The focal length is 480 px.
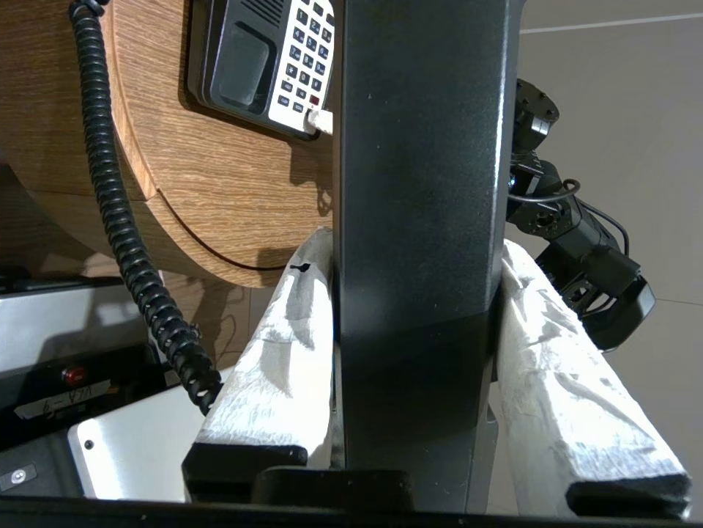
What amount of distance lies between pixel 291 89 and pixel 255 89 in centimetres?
4.5

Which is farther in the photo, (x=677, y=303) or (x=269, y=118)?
(x=677, y=303)

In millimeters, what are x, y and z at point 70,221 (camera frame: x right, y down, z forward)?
(-233, -35, 393)

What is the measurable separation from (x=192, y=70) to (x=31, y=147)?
133 millimetres

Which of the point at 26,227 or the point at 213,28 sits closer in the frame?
the point at 213,28

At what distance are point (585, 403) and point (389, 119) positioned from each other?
7.1cm

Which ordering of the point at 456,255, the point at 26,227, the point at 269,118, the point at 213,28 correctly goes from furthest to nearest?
1. the point at 26,227
2. the point at 269,118
3. the point at 213,28
4. the point at 456,255

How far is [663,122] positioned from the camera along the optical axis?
874 millimetres

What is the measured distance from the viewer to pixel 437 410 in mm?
124

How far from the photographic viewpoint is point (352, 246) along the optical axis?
114 millimetres

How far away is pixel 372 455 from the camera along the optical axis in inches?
5.06

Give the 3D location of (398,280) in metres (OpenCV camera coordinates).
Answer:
(0.012, 0.004, 0.115)

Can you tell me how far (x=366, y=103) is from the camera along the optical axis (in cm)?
10.6

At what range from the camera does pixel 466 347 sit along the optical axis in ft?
0.388

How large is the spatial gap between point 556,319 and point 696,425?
1.037 metres

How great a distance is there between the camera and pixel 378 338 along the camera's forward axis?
11.9cm

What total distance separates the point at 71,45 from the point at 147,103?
5.7 cm

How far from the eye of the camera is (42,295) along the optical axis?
0.635 m

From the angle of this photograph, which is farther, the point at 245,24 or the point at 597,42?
the point at 597,42

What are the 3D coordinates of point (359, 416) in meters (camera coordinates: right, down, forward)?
(0.002, 0.041, 0.125)

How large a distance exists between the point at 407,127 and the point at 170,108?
0.305 metres

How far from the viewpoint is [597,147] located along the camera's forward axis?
0.934 m

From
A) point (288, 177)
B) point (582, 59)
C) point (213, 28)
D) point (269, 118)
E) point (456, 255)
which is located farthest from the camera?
point (582, 59)
